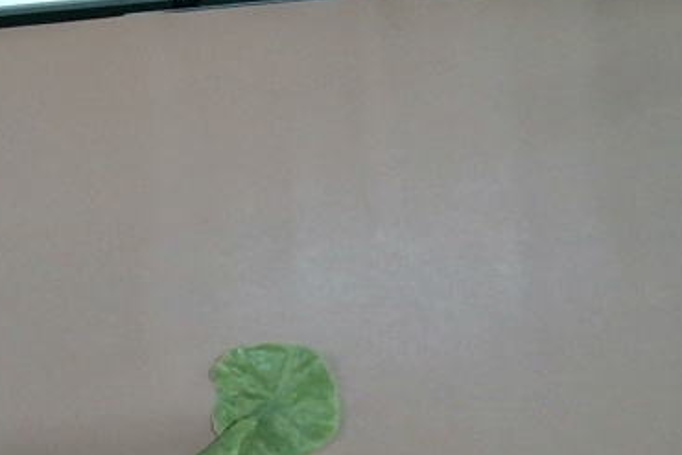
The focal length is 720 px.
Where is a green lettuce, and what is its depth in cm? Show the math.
Location: (273, 406)
Opposite edges: (214, 407), (339, 414)
Span in pixels = √((339 - 214)² + (414 - 407)²) = 125 px
Actual span ≈ 10.9 cm
Depth = focal length × actual span / span in pixels = 720 × 10.9 / 125 = 62.8 cm
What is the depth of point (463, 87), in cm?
63.4
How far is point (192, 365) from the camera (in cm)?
62.8
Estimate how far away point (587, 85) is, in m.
0.629
